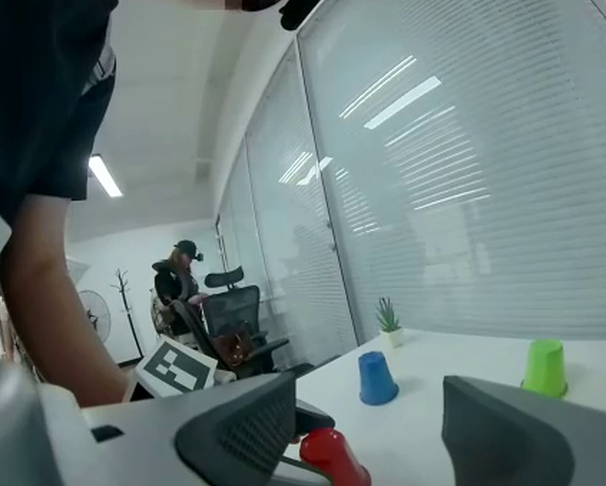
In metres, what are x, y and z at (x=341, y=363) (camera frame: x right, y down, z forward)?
(0.085, 0.296, 0.478)

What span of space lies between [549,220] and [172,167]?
4.819m

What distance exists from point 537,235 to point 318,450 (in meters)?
0.556

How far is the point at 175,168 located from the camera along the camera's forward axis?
392.2cm

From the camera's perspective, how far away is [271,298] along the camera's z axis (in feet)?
6.068

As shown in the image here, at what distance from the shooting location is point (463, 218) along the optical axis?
0.450 m

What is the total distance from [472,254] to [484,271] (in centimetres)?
5.6

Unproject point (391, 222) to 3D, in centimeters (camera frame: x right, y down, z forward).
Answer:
(28.3, -7.1, 66.2)

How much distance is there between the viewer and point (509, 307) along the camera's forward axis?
0.348m

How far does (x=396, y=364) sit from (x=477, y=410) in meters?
0.429

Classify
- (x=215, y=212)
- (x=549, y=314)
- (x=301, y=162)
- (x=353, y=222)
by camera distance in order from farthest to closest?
(x=215, y=212)
(x=301, y=162)
(x=353, y=222)
(x=549, y=314)

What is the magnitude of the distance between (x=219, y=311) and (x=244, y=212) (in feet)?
3.237

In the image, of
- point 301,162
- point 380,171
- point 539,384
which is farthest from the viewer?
point 301,162

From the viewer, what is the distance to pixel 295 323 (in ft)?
4.802

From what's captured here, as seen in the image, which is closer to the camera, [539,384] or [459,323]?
[539,384]

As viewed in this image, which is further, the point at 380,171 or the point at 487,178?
the point at 380,171

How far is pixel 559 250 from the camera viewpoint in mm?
251

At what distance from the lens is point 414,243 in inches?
23.26

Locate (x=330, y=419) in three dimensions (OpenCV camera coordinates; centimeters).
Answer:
(2.1, 20.1, 20.0)

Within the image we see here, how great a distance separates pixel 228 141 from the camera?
2.583m

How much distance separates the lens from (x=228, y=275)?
181.6 centimetres

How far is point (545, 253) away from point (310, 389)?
0.597 m

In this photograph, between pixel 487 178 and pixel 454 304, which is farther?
pixel 454 304
